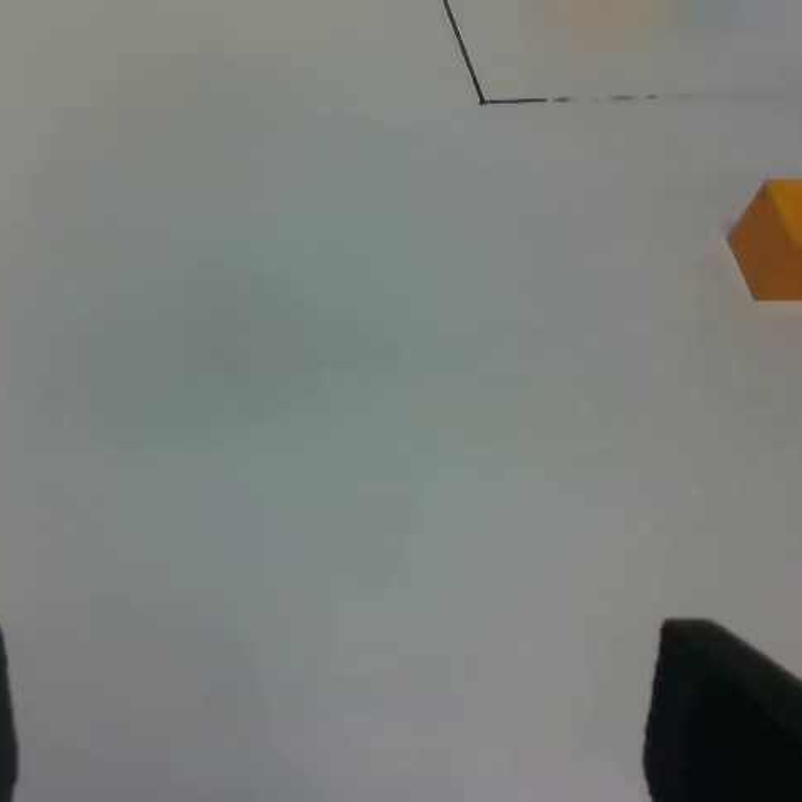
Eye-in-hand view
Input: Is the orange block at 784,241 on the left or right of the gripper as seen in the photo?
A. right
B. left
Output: A.
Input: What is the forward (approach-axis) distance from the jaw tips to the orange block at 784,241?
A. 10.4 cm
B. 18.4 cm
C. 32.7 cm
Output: C.
